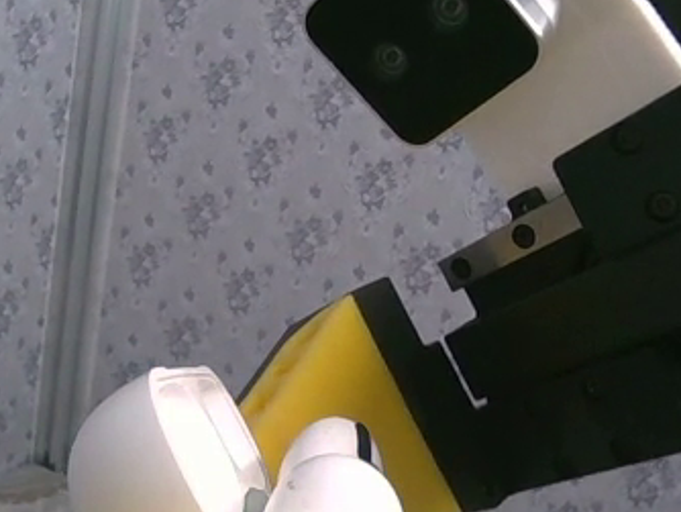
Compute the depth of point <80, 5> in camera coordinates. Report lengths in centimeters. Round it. 79cm
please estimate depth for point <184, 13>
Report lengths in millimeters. 786mm
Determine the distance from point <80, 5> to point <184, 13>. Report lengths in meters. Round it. 0.10m
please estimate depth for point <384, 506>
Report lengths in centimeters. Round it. 7cm
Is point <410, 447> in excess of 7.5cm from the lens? yes
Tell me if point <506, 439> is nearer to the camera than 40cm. yes
